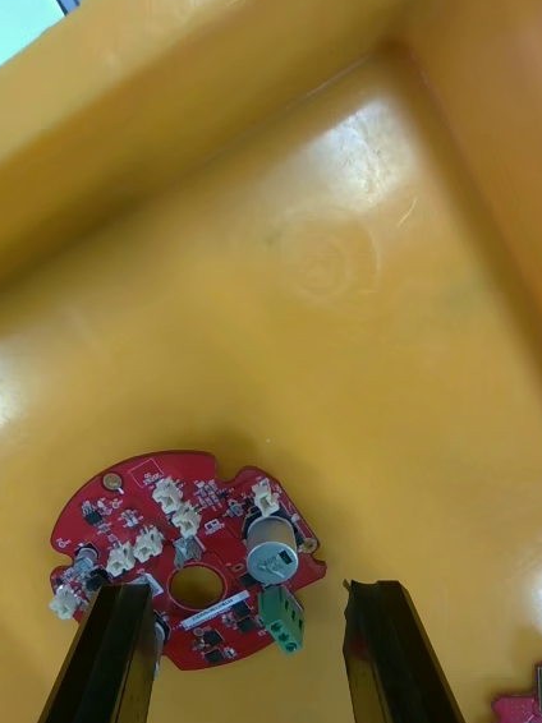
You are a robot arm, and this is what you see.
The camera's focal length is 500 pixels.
**Along the viewing direction, how far away is the spot at pixel column 437, row 549? Measure in metres. Answer in JSON.**
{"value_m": 0.177}

**Give me the range from the camera to the spot at pixel column 352, row 496. Measure in metres. Answer in JSON.**
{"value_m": 0.174}

**Camera-to-spot at pixel column 529, row 687 range? Measure in metres. Answer in JSON.**
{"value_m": 0.184}

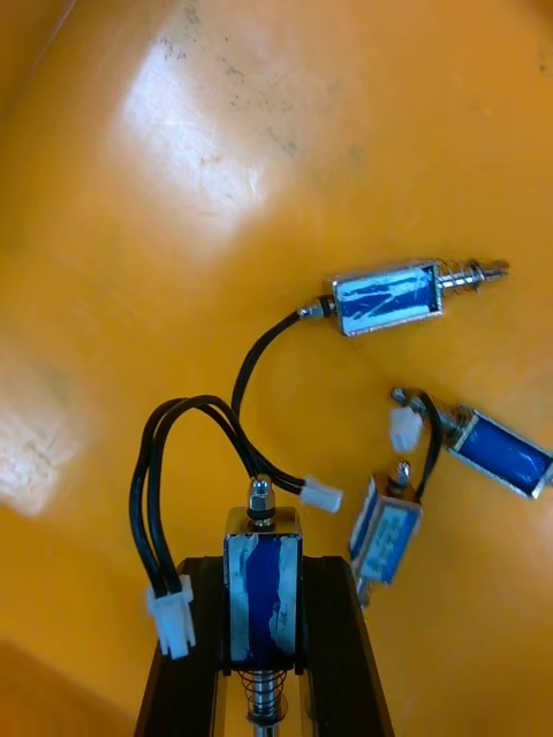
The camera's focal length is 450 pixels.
**Along the viewing direction, how far away is the spot at pixel column 508, row 608? Measure in metres. Answer in JSON.**
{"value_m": 0.163}

**Give me the range from the camera to the spot at pixel column 267, row 597. Measure in metres. Answer in JSON.**
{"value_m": 0.090}

**Camera-to-spot at pixel column 190, row 291 range? Measure in metres. Answer in JSON.**
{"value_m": 0.137}

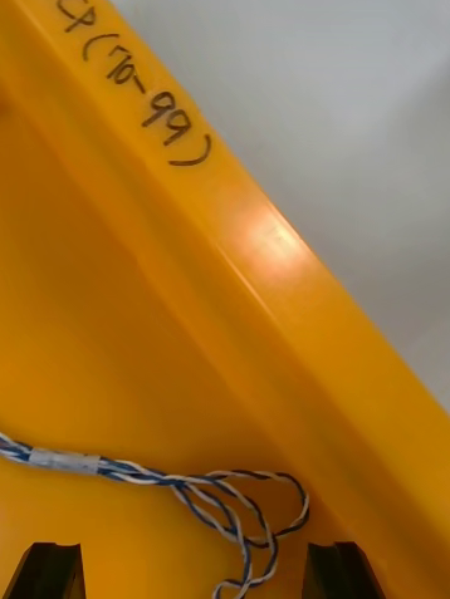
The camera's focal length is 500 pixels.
**Along the viewing direction, how far away is the spot at pixel column 391, row 148? Measure in metres. Answer in JSON.**
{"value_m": 0.188}

**Give me the range from the camera to the spot at pixel column 30, row 446. Measure in metres. Answer in JSON.**
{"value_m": 0.140}

**Camera-to-spot at pixel column 397, row 34 range? Measure in metres. Answer in JSON.**
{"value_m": 0.202}

